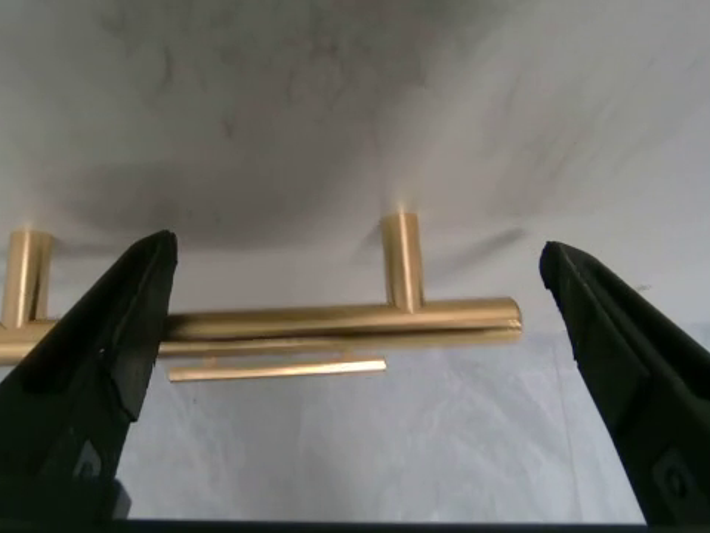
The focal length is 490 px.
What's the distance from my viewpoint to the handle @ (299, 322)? About 13.2 cm from the camera.
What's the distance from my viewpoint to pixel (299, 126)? About 10.4 cm from the camera.
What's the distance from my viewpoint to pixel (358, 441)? About 49.7 cm from the camera.
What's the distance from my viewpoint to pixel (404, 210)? About 14.9 cm from the camera.
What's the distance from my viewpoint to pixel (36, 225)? About 13.8 cm from the camera.
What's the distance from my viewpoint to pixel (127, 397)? About 9.6 cm from the camera.
